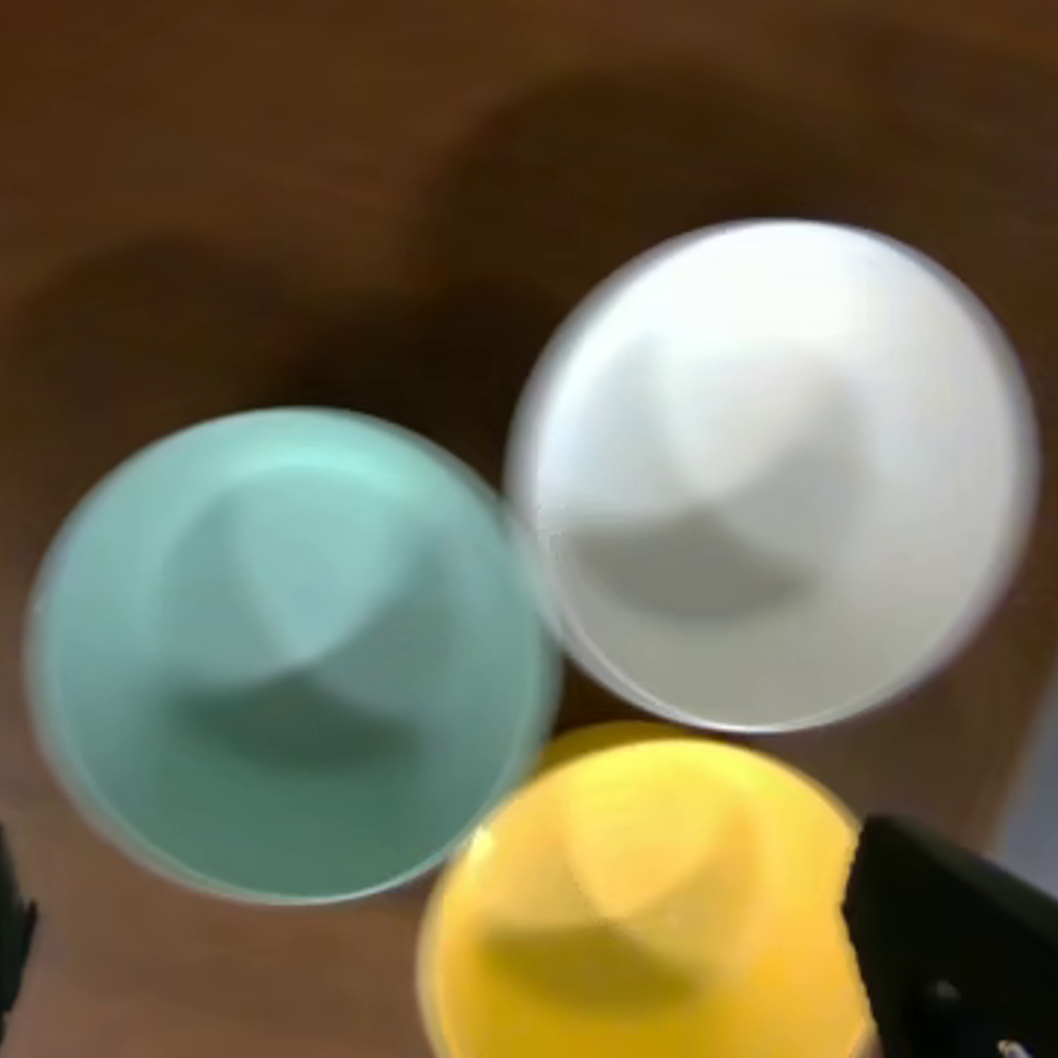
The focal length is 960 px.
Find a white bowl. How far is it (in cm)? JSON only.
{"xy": [774, 442], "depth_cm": 26.7}
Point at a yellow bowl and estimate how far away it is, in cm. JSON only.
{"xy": [636, 936], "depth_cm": 29.0}
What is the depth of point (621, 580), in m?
0.271
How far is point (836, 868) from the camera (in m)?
0.271
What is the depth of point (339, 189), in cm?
25.3
